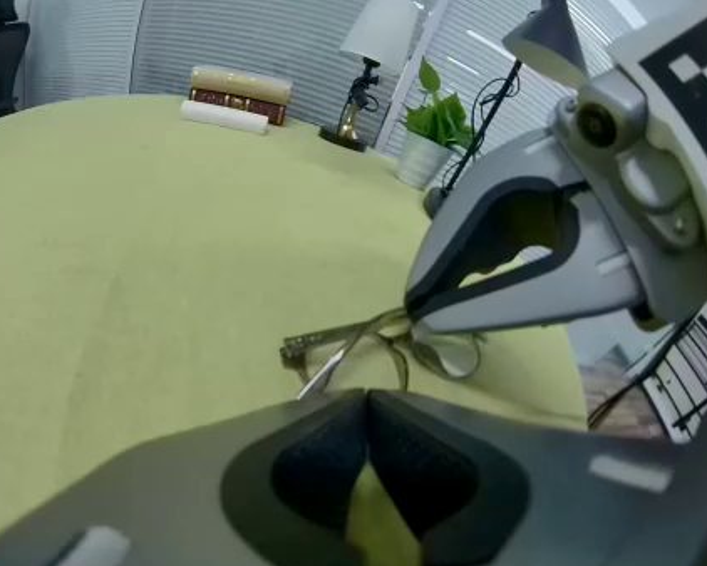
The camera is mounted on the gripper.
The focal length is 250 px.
Tell me: pixel (242, 327) or the small shaded lamp near (379, 34), which is nearer the camera? Tell me briefly. Pixel (242, 327), it seems.
